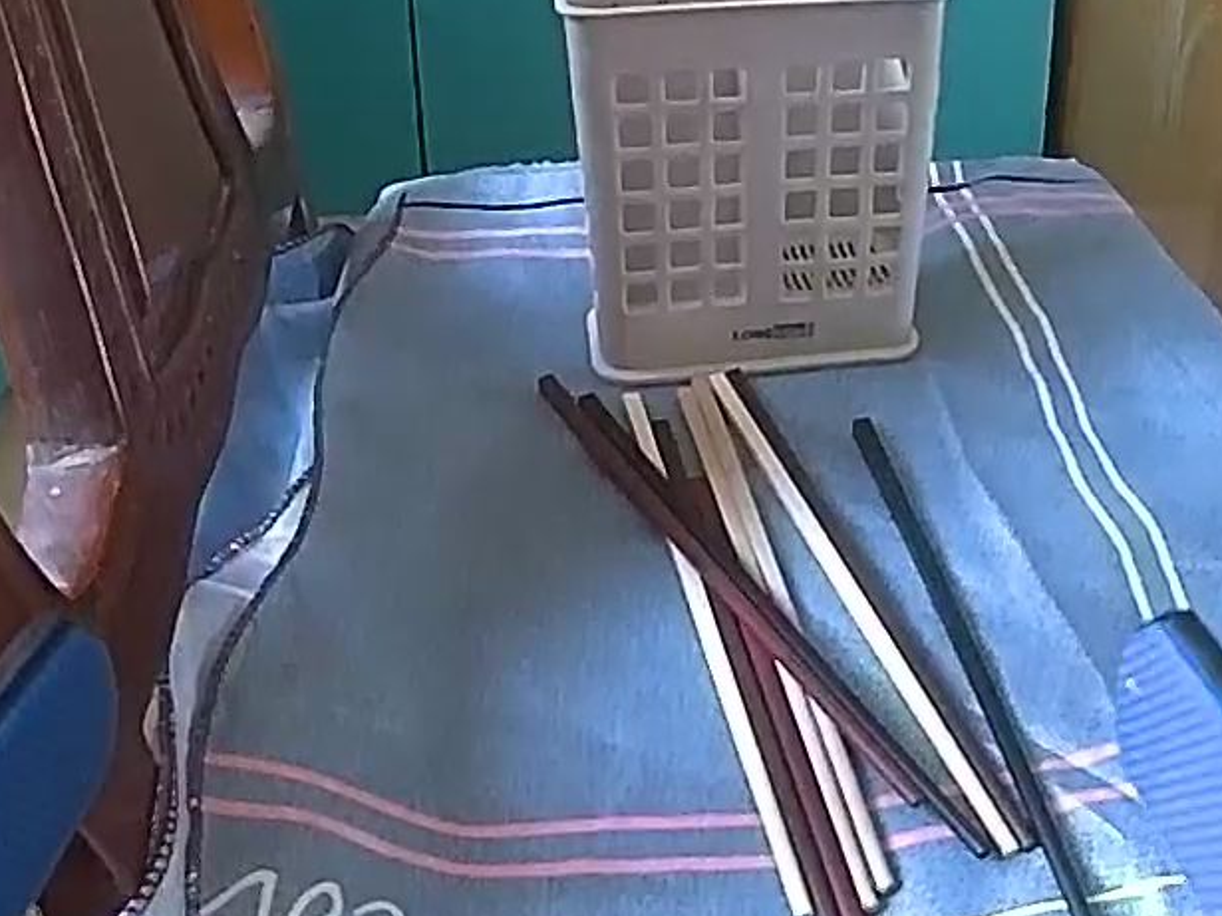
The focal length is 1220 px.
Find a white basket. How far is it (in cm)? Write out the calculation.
Location: (756, 92)
Edges: (580, 161), (932, 129)
Size in pixels = √((932 - 580)² + (161 - 129)²) = 353 px
Real size ≈ 13.3 cm
Distance = focal length · real size / size in pixels = 1220 · 13.3 / 353 = 46.0 cm
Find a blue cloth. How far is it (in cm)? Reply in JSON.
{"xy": [467, 881], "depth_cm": 26.8}
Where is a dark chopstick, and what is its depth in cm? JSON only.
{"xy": [865, 432], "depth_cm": 43.4}
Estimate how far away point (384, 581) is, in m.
0.362
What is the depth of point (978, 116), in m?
1.633
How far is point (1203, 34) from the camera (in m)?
1.201
